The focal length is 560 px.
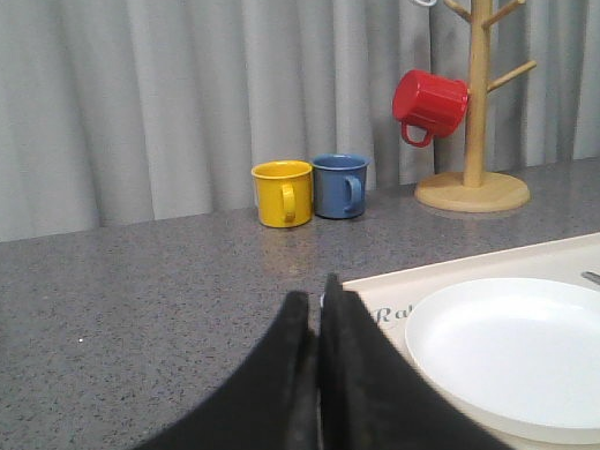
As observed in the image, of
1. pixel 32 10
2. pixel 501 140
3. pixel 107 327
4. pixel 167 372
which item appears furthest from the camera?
pixel 501 140

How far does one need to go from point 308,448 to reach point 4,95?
0.714m

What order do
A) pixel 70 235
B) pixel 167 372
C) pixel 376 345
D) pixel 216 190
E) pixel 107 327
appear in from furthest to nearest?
1. pixel 216 190
2. pixel 70 235
3. pixel 107 327
4. pixel 167 372
5. pixel 376 345

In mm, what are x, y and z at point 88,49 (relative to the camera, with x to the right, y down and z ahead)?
(-254, -212, 689)

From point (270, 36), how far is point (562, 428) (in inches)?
22.47

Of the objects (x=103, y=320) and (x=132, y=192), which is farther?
(x=132, y=192)

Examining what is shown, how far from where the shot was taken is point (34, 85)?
0.676 m

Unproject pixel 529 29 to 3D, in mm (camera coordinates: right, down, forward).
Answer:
(337, -287, 812)

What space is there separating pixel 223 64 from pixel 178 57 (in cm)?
5.9

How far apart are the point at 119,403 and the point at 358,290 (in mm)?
222

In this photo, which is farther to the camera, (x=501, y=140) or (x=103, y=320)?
(x=501, y=140)

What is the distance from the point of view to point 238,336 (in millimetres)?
474

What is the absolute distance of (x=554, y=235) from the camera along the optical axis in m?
0.621

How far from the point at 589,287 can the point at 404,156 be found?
38.3 centimetres

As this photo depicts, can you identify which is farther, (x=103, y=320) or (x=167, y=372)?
(x=103, y=320)

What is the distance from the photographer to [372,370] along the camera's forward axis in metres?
0.085

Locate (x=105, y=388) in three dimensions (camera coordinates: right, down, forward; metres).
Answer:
(-0.139, 0.117, 0.421)

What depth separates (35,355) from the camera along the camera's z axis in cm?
47.1

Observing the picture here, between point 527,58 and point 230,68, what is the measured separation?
0.441 m

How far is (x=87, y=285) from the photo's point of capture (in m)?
0.589

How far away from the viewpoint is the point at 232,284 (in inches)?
22.25

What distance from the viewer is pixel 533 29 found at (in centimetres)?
80.9

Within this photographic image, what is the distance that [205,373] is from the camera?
42.9 cm
